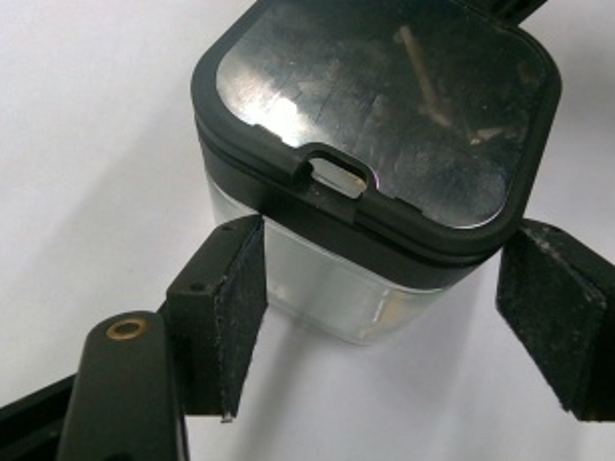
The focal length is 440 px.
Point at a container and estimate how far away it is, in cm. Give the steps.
Pixel: (373, 103)
Edges: (207, 171), (535, 171)
Span in pixels = 535 - 207 = 328 px
Physical span: about 7.7 cm
Distance from the camera = focal length * physical span / span in pixels = 440 * 7.7 / 328 = 10.3 cm
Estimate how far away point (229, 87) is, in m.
0.098
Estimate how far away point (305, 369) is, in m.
0.154
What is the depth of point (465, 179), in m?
0.096
